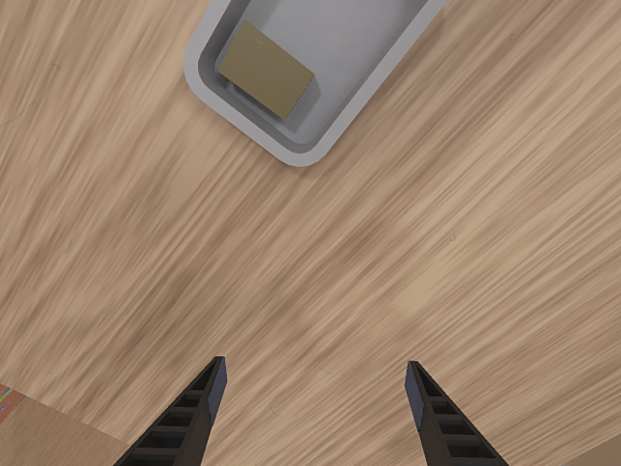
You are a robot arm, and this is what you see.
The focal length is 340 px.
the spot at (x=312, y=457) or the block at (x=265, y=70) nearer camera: The block at (x=265, y=70)
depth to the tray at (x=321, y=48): 18.3 centimeters
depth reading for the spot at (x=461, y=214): 22.5 centimeters
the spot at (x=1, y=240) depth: 23.8 centimeters
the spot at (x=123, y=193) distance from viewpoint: 22.2 centimeters
